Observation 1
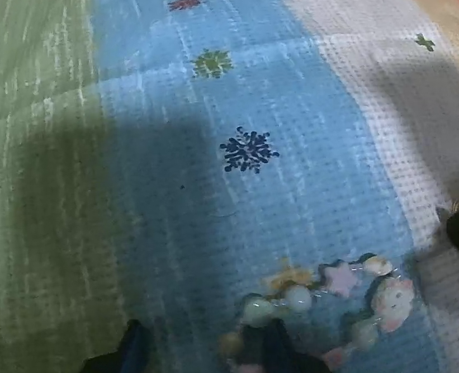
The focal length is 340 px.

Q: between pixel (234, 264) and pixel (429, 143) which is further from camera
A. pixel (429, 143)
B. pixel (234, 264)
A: A. pixel (429, 143)
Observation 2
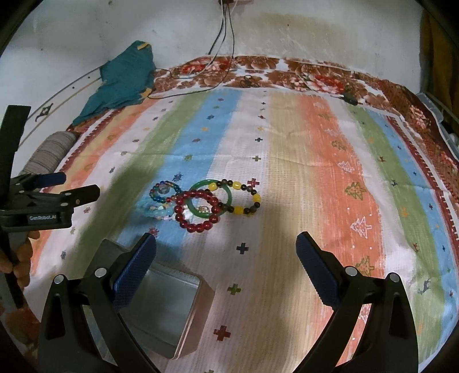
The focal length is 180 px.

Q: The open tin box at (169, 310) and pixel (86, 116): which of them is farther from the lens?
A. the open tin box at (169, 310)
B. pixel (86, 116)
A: B. pixel (86, 116)
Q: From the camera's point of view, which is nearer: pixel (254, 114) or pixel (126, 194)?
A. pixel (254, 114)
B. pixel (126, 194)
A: B. pixel (126, 194)
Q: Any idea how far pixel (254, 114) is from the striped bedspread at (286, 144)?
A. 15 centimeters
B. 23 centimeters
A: A. 15 centimeters
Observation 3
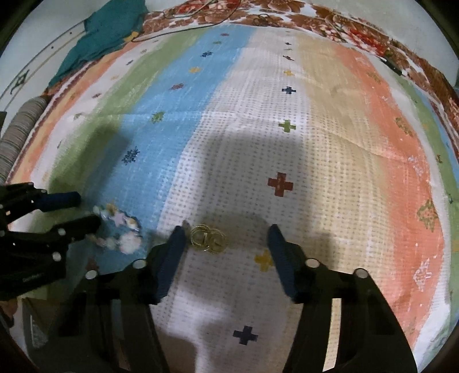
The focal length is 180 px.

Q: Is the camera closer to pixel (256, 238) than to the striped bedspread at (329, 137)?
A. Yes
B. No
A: A. Yes
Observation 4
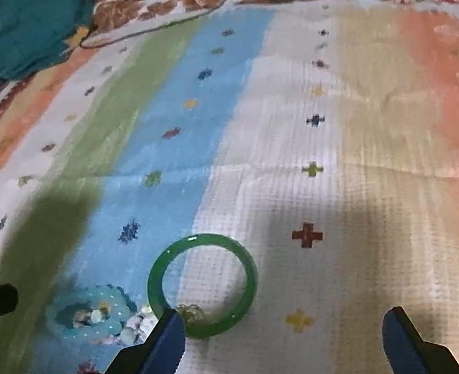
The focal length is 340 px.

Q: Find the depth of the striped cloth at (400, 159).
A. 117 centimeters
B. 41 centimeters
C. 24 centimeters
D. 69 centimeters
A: C. 24 centimeters
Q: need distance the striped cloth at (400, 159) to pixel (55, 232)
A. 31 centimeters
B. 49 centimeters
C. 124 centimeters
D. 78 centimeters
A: A. 31 centimeters
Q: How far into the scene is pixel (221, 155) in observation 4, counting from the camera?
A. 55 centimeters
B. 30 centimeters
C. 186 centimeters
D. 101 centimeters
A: B. 30 centimeters
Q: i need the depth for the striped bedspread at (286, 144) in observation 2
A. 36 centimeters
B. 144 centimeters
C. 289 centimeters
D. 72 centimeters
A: A. 36 centimeters
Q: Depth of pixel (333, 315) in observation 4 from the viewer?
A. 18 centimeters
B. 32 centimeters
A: A. 18 centimeters
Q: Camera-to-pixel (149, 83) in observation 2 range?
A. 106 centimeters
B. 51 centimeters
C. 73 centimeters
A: C. 73 centimeters
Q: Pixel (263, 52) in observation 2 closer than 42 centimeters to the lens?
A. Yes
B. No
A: B. No
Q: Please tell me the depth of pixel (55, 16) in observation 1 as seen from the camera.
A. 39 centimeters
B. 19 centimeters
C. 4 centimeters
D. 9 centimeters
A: B. 19 centimeters
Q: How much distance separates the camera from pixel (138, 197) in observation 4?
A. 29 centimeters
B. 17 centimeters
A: A. 29 centimeters
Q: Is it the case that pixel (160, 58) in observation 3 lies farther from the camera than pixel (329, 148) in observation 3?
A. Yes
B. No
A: A. Yes
